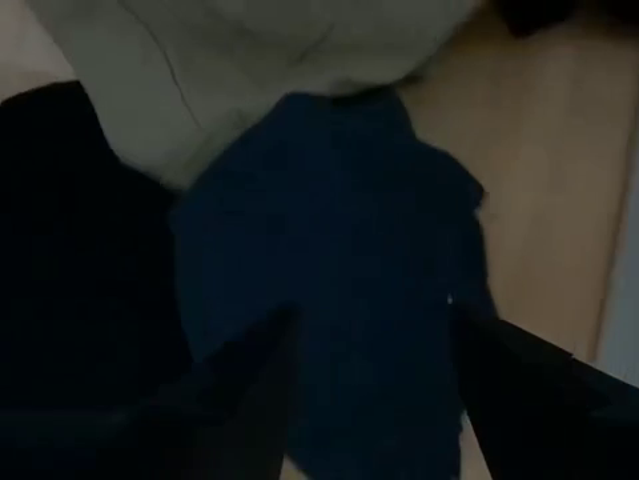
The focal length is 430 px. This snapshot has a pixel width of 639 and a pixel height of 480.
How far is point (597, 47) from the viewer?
0.726 feet

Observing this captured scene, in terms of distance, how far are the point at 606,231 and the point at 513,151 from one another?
0.07 m

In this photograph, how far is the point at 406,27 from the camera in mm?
164

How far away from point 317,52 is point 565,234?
0.17 meters

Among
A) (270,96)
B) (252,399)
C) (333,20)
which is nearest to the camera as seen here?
(252,399)

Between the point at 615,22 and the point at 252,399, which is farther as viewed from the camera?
the point at 615,22

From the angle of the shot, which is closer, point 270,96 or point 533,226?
point 270,96

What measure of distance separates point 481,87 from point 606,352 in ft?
0.55

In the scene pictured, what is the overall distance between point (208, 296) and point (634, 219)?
229 millimetres

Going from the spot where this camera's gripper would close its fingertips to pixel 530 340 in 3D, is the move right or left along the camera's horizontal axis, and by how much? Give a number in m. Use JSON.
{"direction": "right", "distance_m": 0.025}

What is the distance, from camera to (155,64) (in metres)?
0.19

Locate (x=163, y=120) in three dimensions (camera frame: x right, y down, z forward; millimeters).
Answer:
(-71, -54, 197)

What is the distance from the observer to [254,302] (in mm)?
185

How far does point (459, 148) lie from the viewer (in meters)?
0.23

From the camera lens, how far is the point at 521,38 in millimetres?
221

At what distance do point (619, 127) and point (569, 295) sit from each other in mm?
95

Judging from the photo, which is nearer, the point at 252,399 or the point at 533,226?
the point at 252,399

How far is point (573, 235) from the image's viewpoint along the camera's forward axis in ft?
0.77

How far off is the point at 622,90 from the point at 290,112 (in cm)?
18.0

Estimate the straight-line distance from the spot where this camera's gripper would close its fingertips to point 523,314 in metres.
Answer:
0.17

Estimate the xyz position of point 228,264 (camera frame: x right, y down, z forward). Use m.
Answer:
(-0.039, 0.011, 0.185)

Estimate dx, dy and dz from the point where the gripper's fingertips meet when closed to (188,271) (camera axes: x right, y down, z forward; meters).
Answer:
(-0.069, -0.006, 0.075)

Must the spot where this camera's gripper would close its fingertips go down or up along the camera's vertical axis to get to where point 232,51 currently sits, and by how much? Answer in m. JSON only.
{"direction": "up", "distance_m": 0.094}

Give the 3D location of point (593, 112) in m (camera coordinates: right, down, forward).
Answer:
(0.147, -0.068, 0.226)

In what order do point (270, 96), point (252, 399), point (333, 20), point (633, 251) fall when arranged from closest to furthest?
point (252, 399)
point (333, 20)
point (270, 96)
point (633, 251)

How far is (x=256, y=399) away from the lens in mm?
65

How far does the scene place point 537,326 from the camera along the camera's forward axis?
0.24 m
